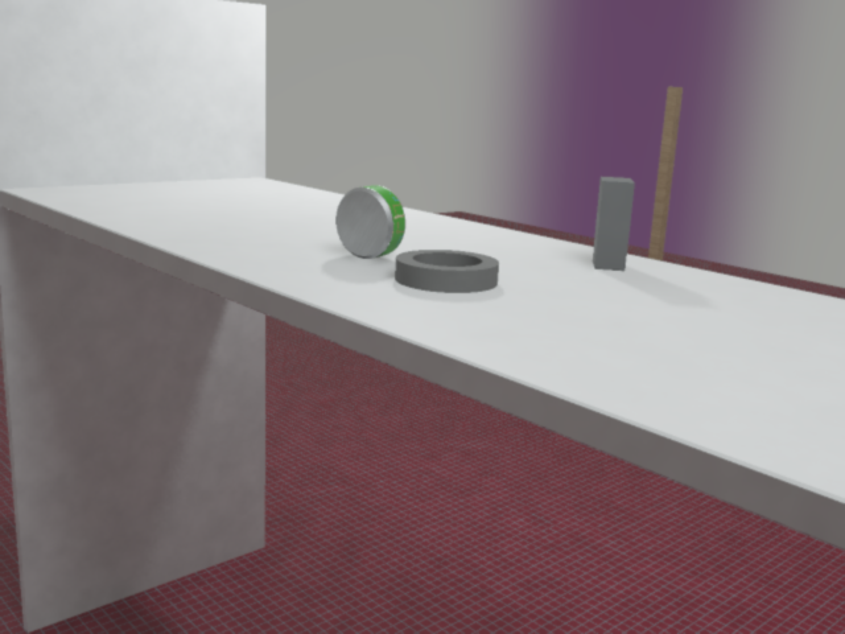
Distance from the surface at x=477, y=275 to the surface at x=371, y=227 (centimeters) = 18.1cm
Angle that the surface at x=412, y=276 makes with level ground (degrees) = 90 degrees
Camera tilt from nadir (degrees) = 75 degrees
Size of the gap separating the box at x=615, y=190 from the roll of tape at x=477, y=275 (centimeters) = 15.0cm
